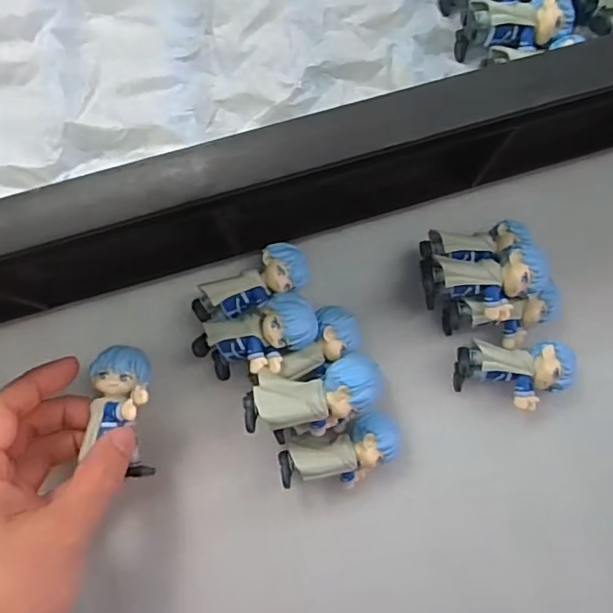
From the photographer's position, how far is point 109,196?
21.5 cm

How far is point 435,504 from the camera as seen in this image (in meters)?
0.318

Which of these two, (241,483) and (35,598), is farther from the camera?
(241,483)

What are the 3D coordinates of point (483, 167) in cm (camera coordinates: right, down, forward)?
(9.2, -7.2, 29.5)

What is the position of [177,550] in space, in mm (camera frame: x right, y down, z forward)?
(-66, 128, 320)

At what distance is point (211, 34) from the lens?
315 millimetres

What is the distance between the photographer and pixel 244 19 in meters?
0.310

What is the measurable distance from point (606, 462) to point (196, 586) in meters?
0.233

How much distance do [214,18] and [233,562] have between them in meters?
0.291

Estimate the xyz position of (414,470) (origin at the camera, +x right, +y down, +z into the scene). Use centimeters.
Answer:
(6.0, 8.9, 32.1)

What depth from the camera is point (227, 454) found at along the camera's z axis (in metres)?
0.323

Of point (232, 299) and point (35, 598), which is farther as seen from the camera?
point (232, 299)

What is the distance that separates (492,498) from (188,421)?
17.0 centimetres

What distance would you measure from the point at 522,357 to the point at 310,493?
13.5 centimetres

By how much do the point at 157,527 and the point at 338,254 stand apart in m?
0.175

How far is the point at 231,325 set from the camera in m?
0.299

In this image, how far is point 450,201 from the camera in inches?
13.29

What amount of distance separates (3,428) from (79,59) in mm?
185

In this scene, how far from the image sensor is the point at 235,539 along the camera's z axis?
0.323m

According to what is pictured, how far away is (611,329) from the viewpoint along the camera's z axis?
330 mm
